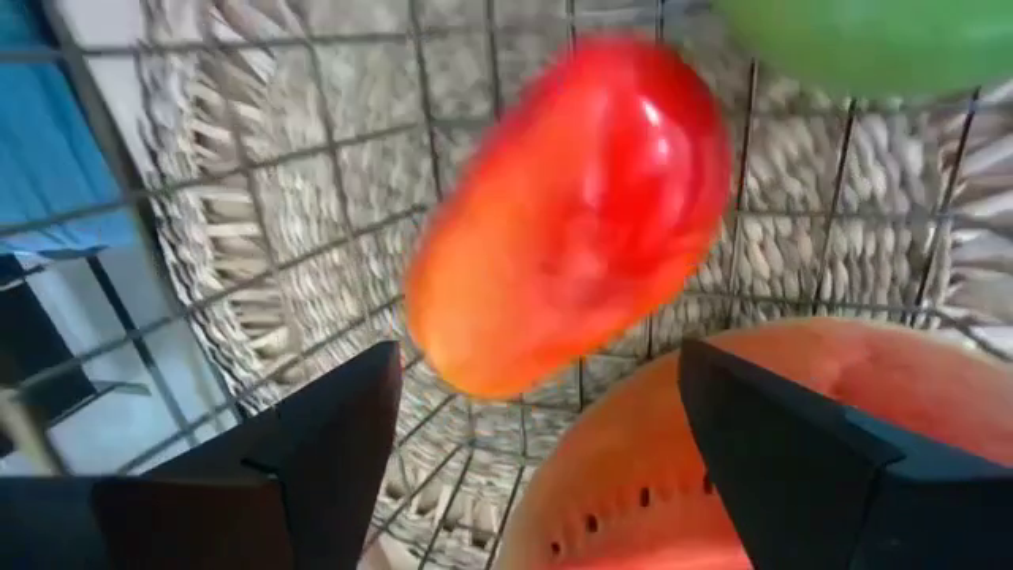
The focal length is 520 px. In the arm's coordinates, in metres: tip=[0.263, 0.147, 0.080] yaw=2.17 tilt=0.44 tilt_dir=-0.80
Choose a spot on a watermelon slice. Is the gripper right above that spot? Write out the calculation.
Watermelon slice: pixel (633, 448)
Spot straight below the gripper: (634, 247)
Offset right in the image: about 0.016 m
Offset up in the image: about -0.033 m
Image right, in the arm's axes = (cos(yaw), sin(yaw)) = (cos(2.17), sin(2.17)) = (-0.564, 0.826)
Image up, in the arm's axes = (-sin(yaw), cos(yaw)) = (-0.826, -0.564)
Move = offset right * image right + offset up * image up = 0.016 * (-0.564, 0.826) + (-0.033) * (-0.826, -0.564) = (0.018, 0.032) m
New position = tip + move = (0.263, 0.147) + (0.018, 0.032) = (0.281, 0.179) m
Length of the move = sqrt(0.018^2 + 0.032^2) = 0.037 m
Lined up (within 0.02 m)? 0.037 >= 0.02, so no
